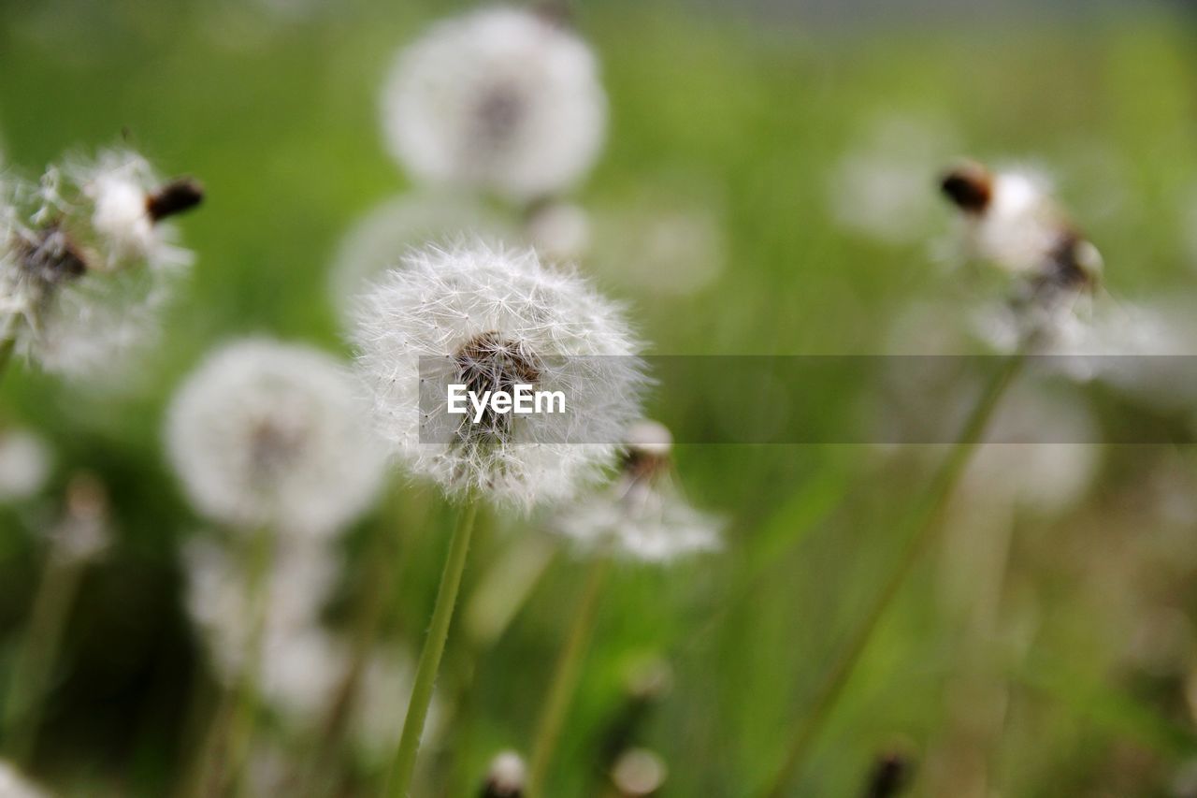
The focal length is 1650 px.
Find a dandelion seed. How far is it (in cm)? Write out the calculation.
Pixel: (498, 353)
Edges: (367, 297), (618, 439)
Size in pixels = √((618 - 367)² + (439 - 297)²) = 288 px
True size ≈ 3.8 cm
Depth = focal length · true size / size in pixels = 1650 · 3.8 / 288 = 21.8 cm
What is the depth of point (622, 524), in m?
0.254
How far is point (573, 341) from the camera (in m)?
0.221
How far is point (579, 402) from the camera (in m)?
0.222
